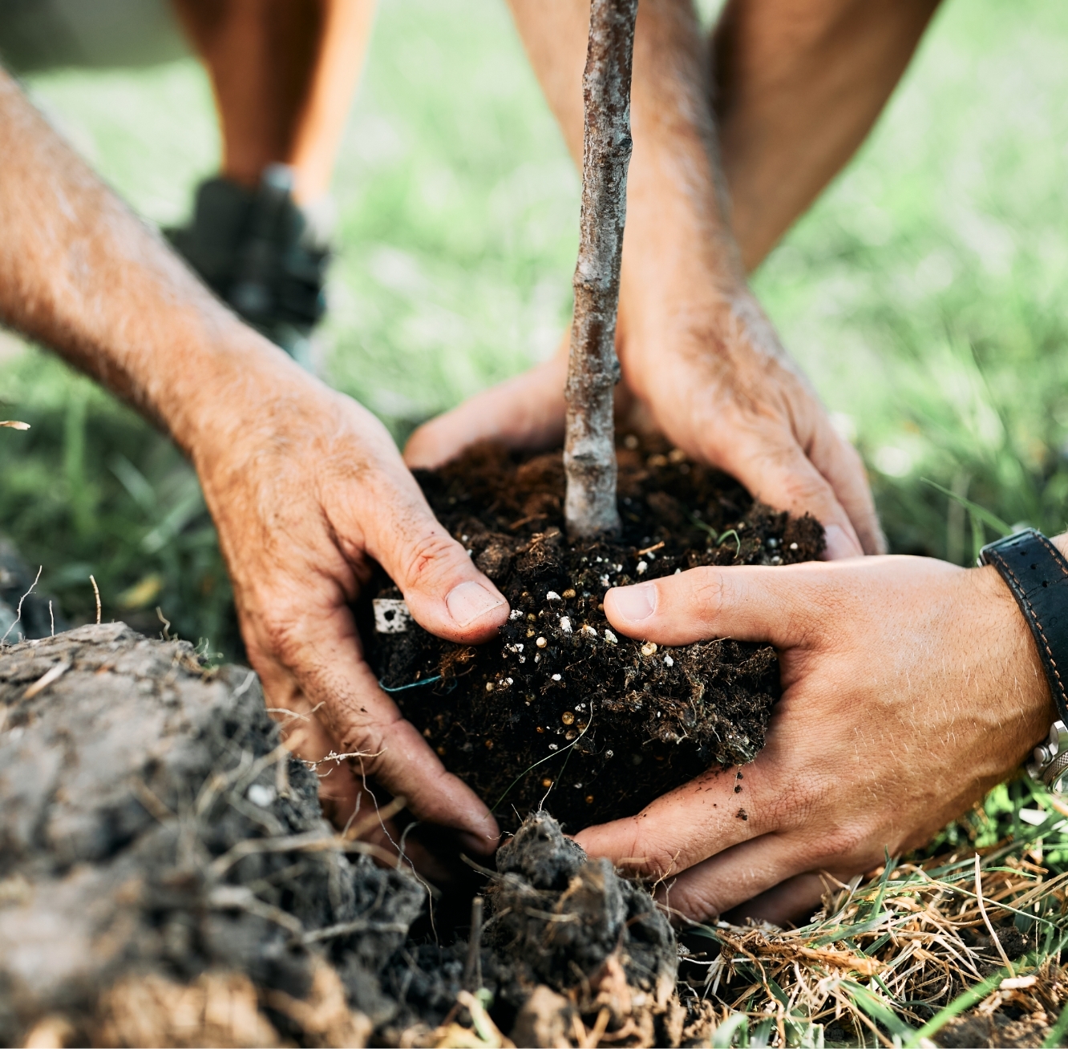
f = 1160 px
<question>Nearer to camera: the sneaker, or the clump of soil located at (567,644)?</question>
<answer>The clump of soil is closest.</answer>
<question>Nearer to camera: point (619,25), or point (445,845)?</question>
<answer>Point (619,25) is closest.</answer>
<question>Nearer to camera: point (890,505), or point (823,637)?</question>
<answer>Point (823,637) is closest.</answer>
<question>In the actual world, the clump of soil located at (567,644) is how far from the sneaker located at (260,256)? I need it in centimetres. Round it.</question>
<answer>About 41 centimeters, straight-line.</answer>
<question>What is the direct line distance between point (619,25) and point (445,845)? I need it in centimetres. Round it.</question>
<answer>About 25 centimeters, straight-line.</answer>
